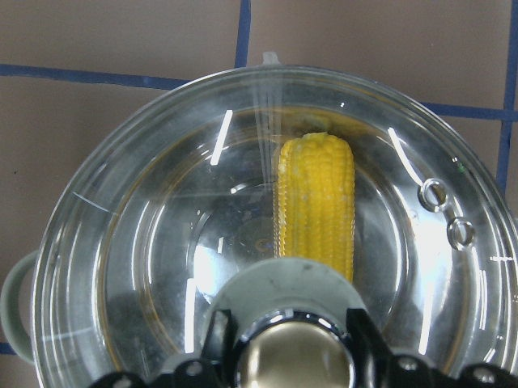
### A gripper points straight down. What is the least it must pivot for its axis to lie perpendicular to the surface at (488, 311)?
36 deg

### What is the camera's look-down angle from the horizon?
88 deg

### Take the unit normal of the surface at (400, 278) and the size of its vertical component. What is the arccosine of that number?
57 deg

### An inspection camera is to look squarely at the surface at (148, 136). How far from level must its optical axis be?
39 deg

